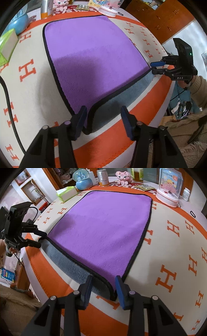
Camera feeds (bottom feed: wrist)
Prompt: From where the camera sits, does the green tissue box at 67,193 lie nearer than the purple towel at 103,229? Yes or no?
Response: no

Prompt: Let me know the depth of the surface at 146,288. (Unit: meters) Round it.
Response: Maybe 0.12 meters.

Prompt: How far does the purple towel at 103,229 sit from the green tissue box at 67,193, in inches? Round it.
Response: Close to 14 inches.

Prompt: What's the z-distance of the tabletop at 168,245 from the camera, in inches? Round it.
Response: 5 inches or so.

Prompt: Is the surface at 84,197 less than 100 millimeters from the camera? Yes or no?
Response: no

